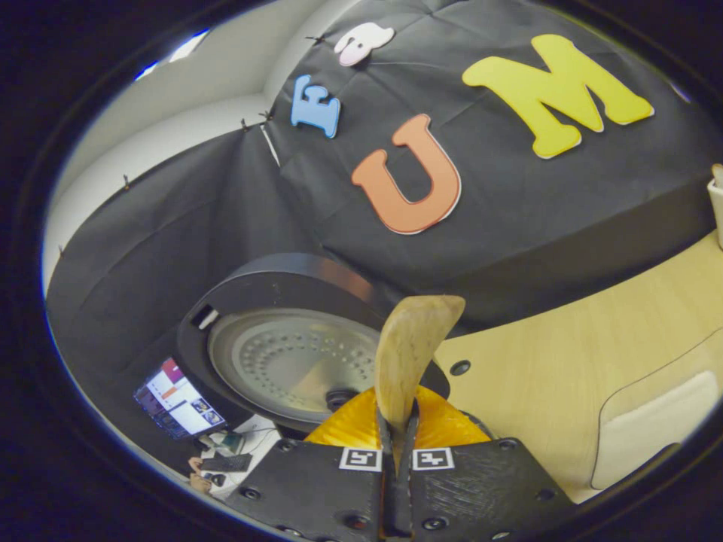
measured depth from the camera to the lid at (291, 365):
193 mm
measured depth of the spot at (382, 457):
61 mm
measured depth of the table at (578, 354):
287 mm
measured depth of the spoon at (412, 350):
90 mm
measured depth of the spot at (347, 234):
866 mm
